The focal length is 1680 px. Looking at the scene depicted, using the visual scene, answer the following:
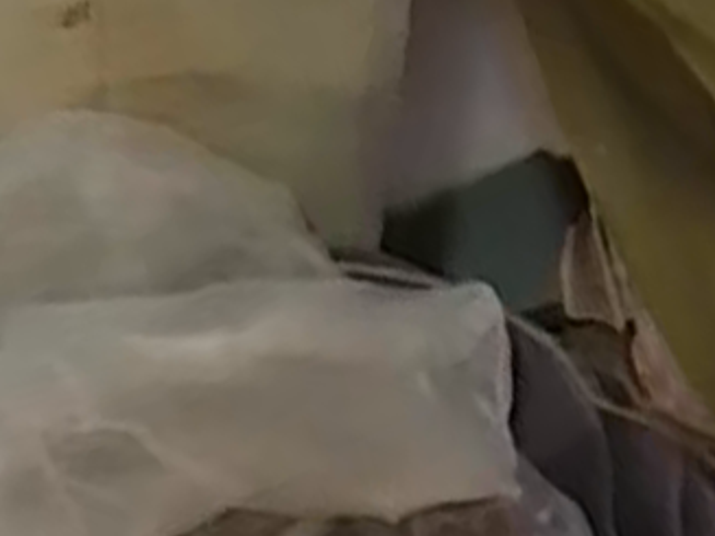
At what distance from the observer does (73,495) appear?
2.176 feet

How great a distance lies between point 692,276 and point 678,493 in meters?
0.27

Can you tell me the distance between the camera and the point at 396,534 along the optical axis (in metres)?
0.76

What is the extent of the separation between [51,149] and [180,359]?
0.422 ft

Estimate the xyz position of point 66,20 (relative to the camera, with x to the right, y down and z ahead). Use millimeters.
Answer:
(-126, -108, 738)

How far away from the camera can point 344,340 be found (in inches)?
27.33

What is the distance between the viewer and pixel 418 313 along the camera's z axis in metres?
0.70

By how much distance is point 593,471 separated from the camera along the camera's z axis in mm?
889

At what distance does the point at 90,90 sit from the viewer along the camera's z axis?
0.76 metres

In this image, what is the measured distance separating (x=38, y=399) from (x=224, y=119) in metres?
0.21

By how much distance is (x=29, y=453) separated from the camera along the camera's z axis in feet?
2.15

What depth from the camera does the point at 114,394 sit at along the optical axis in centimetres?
66.7

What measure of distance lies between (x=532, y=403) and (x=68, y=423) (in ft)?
0.98

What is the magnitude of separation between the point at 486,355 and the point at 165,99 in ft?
0.66

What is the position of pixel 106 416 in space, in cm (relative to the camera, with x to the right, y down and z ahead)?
(-9.7, 5.7, 66.8)

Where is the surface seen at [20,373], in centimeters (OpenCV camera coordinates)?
(-12.6, 3.9, 65.2)

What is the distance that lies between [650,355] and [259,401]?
59.5cm

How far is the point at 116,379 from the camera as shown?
2.187 feet
